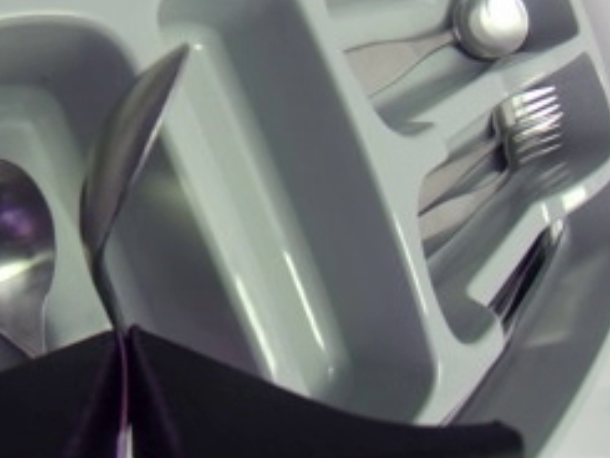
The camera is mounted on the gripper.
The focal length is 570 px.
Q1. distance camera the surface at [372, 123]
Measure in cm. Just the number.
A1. 14.5

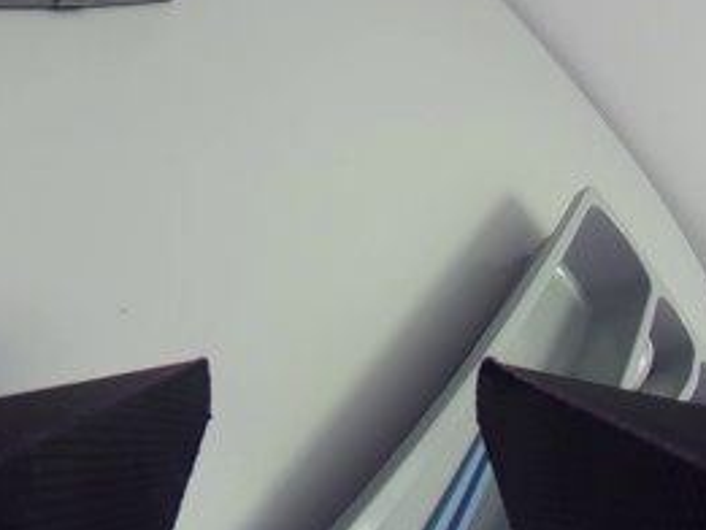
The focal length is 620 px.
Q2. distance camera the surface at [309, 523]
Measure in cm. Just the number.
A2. 23.5

